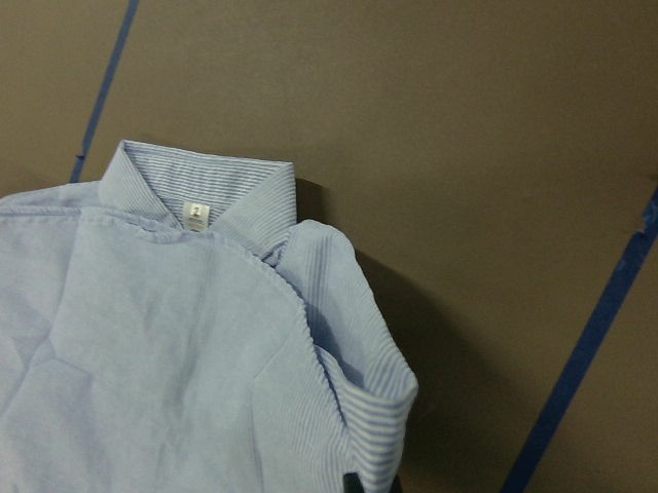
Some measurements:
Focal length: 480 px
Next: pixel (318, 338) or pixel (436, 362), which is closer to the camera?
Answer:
pixel (318, 338)
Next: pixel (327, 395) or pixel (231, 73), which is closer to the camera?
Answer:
pixel (327, 395)
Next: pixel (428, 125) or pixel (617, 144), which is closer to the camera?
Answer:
pixel (617, 144)
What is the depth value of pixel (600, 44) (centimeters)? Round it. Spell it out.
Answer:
twenty-five centimetres
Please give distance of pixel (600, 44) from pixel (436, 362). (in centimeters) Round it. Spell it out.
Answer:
twenty centimetres
